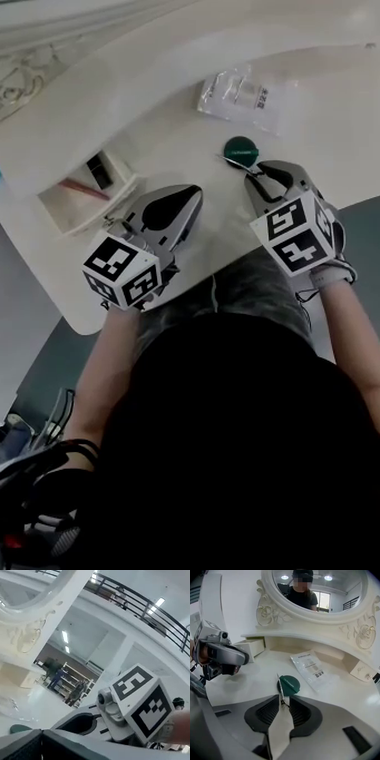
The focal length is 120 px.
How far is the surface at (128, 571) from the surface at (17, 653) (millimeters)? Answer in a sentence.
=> I get 4570 millimetres.
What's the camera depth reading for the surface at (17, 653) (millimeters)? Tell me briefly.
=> Somewhere near 430 millimetres.
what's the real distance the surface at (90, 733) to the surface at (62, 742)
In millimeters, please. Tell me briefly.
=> 110 millimetres
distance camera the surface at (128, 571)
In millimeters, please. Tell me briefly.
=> 3681 millimetres from the camera.
